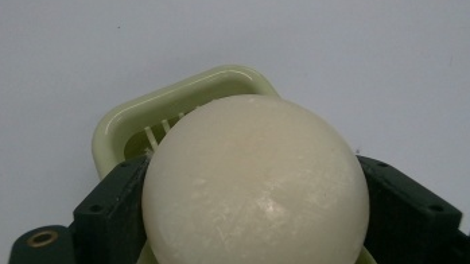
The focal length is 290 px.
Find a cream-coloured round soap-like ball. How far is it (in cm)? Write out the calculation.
Position in the image: (256, 197)
Opposite edges: (143, 206), (368, 206)
Size in pixels = 368 - 143 = 225 px
True size ~ 5.9 cm
Distance = focal length * true size / size in pixels = 290 * 5.9 / 225 = 7.6 cm
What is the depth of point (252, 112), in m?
0.083
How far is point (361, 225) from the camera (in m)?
0.075
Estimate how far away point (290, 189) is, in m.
0.071
